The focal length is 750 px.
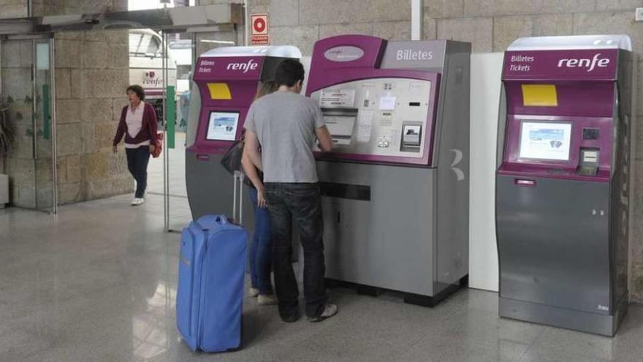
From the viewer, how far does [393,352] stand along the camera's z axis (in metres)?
3.90

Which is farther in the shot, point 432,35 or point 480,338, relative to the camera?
point 432,35

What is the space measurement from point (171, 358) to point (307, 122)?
147 centimetres

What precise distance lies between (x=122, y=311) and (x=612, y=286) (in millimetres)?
2869

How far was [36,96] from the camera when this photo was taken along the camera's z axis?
7965 millimetres

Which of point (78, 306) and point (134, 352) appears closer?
point (134, 352)

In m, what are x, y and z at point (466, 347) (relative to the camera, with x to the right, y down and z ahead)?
(0.77, 0.88, 3.97)

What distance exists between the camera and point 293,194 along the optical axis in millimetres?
4219

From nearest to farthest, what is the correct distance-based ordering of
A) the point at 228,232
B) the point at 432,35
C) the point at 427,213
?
the point at 228,232
the point at 427,213
the point at 432,35

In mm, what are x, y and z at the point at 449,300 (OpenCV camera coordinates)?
(821, 767, 4781)

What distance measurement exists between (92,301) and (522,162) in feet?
9.22

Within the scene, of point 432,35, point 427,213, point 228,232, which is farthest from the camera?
point 432,35

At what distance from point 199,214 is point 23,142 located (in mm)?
3394

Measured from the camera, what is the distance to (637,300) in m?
4.74

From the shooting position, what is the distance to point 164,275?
541 centimetres

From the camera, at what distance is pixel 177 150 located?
7.06m

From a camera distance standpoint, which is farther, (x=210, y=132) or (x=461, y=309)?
(x=210, y=132)

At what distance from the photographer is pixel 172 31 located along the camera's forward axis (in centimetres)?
680

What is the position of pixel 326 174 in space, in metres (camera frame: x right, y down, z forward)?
(0.04, -0.04, 4.88)

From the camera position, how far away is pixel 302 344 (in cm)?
402

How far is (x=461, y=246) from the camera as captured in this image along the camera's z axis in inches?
194

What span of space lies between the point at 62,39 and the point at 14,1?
66 centimetres

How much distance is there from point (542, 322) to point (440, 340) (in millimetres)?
673
